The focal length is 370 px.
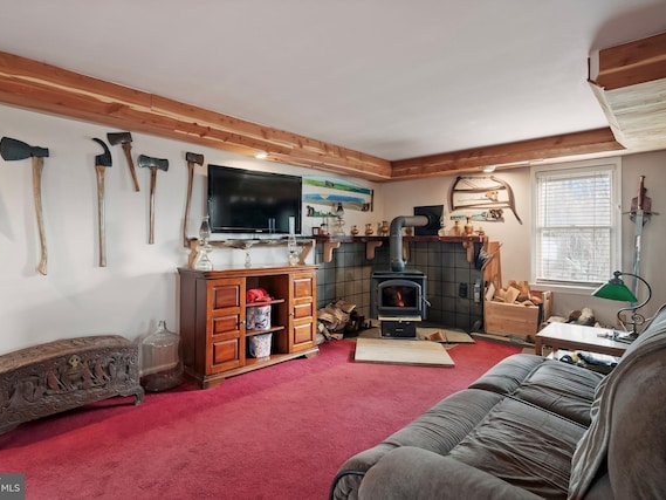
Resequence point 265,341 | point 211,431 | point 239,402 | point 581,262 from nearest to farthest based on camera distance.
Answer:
point 211,431 < point 239,402 < point 265,341 < point 581,262

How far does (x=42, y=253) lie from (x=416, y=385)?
120 inches

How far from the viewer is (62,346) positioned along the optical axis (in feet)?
8.09

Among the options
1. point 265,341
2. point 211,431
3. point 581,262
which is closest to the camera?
point 211,431

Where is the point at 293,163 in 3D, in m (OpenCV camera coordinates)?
(-0.47, -1.02, 4.31)

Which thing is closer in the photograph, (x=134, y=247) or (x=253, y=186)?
(x=134, y=247)

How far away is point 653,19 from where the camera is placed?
1.87 metres

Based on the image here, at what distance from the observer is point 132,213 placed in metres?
3.06

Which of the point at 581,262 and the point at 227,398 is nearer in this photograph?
the point at 227,398

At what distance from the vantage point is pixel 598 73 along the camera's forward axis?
2146mm

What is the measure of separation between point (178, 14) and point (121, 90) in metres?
1.09

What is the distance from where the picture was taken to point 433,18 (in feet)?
6.02

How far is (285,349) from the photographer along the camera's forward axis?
3717 millimetres

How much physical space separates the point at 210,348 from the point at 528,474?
2.49 meters

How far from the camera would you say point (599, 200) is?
422 cm

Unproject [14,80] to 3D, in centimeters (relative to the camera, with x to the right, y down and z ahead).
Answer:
(-190, -101, 212)

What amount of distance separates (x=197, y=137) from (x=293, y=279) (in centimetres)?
159

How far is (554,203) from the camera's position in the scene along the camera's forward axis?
177 inches

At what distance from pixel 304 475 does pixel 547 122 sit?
3.52 meters

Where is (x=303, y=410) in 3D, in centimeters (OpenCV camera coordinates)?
(-22, 116, 265)

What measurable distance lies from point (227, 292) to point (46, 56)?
2000 mm

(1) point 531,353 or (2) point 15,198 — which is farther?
(1) point 531,353

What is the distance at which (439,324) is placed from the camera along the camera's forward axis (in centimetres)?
522
